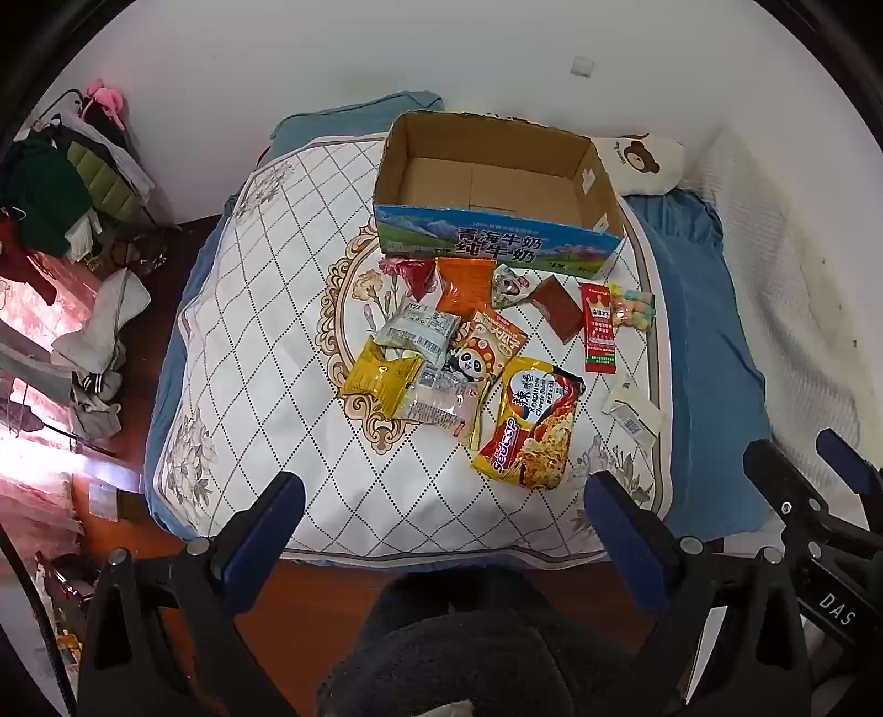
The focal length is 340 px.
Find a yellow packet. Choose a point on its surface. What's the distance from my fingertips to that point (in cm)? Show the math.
Where the fingertips would meet: at (444, 461), depth ≈ 13.1 cm
Yellow packet: at (384, 379), depth ≈ 37.8 cm
Ahead = object depth - fingertip depth = 37.8 - 13.1 = 24.7 cm
Right of the fingertips ≈ -6.7 cm
Down from the fingertips ≈ -2.7 cm
Total distance = √(ahead² + right² + down²) = √(24.7² + (-6.7)² + (-2.7)²) = 25.7 cm
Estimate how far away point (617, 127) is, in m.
0.969
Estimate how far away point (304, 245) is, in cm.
45.2
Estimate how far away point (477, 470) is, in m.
0.383
